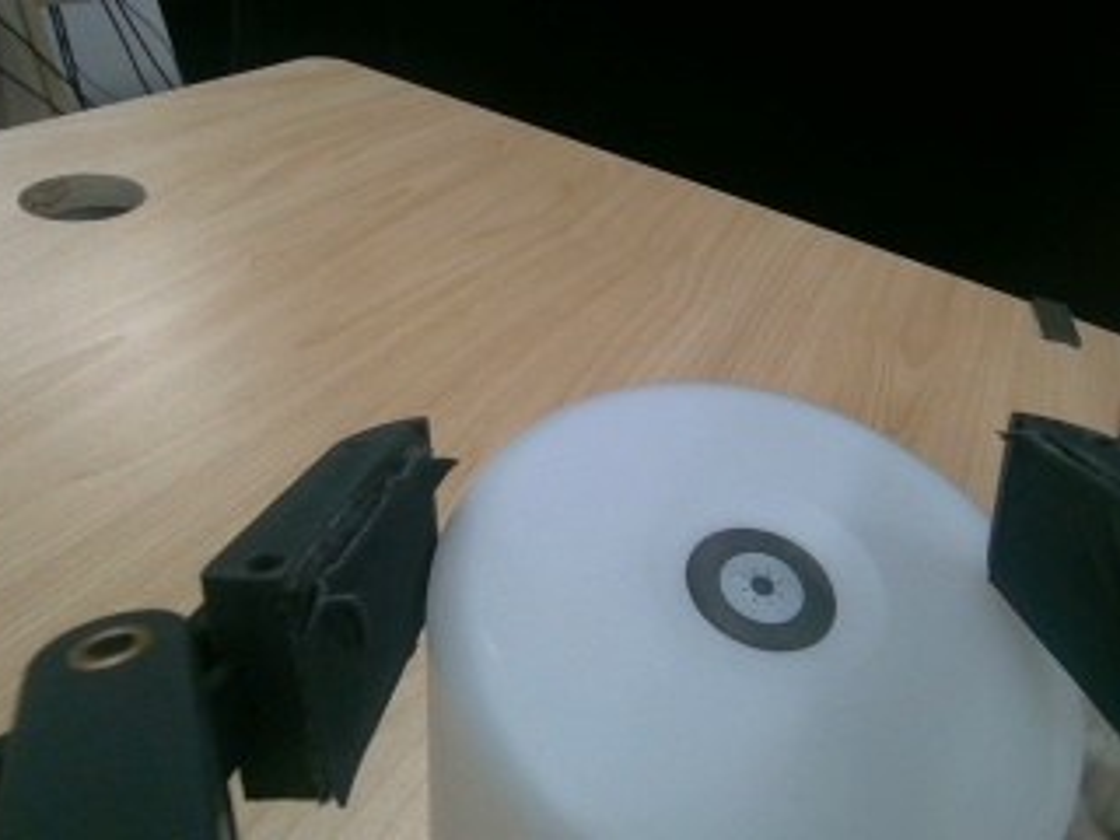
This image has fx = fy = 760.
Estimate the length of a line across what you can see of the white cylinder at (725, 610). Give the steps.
Physical size ~ 6.8 cm
Endpoints: (428, 610), (1009, 610)
Apparent size = 1009 - 428 = 581 px
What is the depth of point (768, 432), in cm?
11.3
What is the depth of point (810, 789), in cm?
7.2
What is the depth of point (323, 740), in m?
0.067
